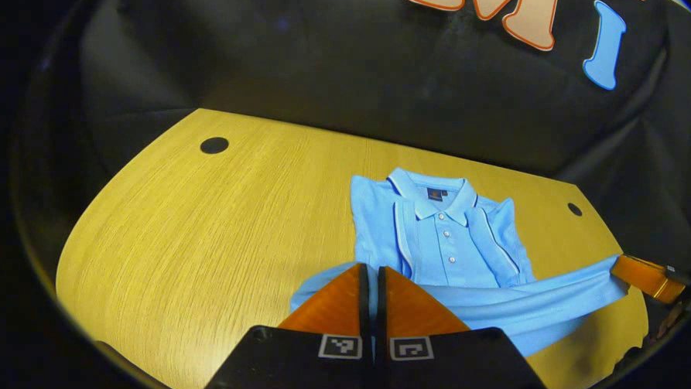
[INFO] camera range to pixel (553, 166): 49.8 cm
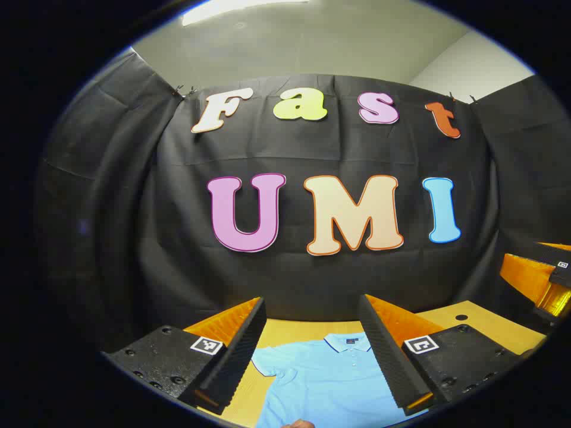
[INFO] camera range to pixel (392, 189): 57.5 cm
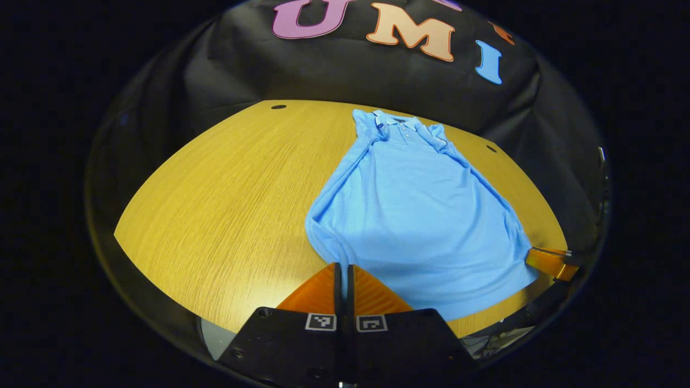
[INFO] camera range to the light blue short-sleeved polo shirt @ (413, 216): 20.8 cm
